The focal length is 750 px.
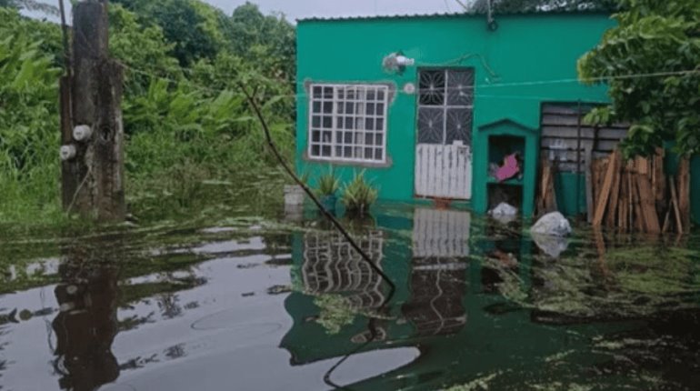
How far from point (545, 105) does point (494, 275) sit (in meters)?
4.65

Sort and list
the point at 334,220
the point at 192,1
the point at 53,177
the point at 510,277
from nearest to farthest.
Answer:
the point at 334,220 < the point at 510,277 < the point at 53,177 < the point at 192,1

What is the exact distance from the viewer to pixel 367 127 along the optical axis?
12.1 m

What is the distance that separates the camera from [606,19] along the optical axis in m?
10.4

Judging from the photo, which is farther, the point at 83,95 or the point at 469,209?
the point at 469,209

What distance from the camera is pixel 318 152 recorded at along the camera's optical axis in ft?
41.0

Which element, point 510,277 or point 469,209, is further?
point 469,209

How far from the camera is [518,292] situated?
636 cm

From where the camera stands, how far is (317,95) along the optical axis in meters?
12.4

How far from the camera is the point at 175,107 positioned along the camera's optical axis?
15.1m

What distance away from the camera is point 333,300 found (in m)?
5.99

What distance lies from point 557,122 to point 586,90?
59 centimetres

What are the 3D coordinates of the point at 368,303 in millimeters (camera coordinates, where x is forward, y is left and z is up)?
(5934, -147, -851)

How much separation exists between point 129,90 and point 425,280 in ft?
33.5

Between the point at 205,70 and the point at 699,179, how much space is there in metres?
11.3

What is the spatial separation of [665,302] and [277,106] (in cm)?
1392

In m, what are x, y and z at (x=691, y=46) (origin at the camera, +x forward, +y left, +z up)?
(6.43, -2.92, 1.27)

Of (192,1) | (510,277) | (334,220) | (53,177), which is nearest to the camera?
(334,220)

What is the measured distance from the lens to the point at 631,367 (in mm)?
4602

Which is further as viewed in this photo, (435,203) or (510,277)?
(435,203)

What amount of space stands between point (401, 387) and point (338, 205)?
22.7ft

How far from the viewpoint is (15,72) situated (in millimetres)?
12516

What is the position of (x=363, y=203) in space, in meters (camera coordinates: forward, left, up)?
(10.45, -0.18, -0.11)
